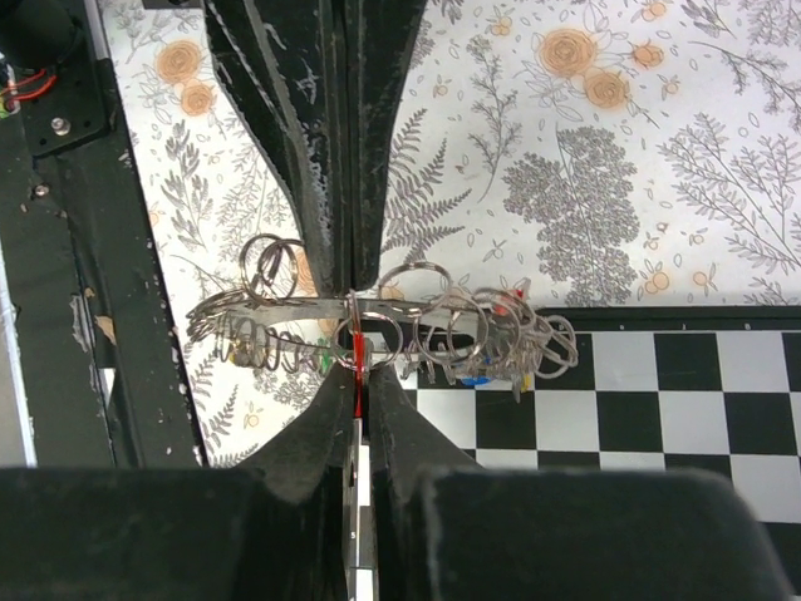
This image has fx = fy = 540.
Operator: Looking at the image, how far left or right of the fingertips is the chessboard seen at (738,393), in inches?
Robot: That's 9 in to the right.
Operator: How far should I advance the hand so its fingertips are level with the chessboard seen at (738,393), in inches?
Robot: The chessboard seen at (738,393) is 3 in ahead.
